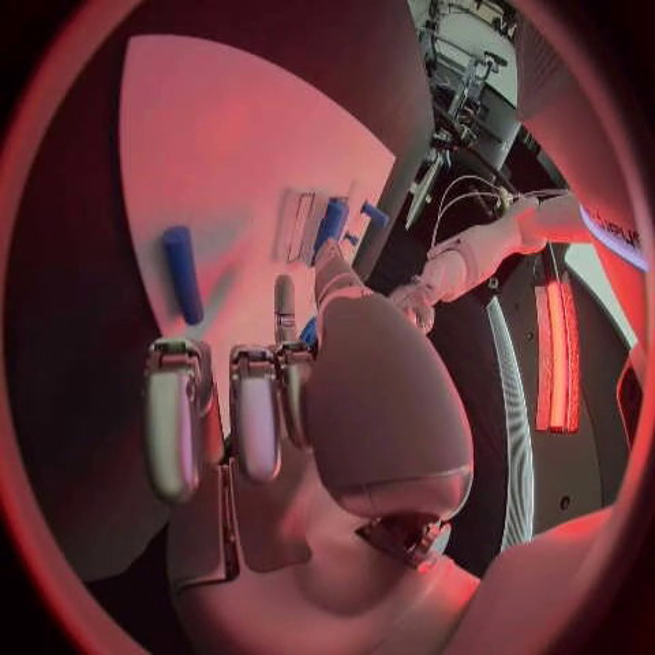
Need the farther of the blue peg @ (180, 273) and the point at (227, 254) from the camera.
The point at (227, 254).
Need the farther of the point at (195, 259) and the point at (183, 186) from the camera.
The point at (195, 259).
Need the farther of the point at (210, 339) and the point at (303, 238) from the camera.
The point at (303, 238).
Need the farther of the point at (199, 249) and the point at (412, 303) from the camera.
The point at (412, 303).
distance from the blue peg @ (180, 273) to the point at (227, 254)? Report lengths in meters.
Around 0.042 m.
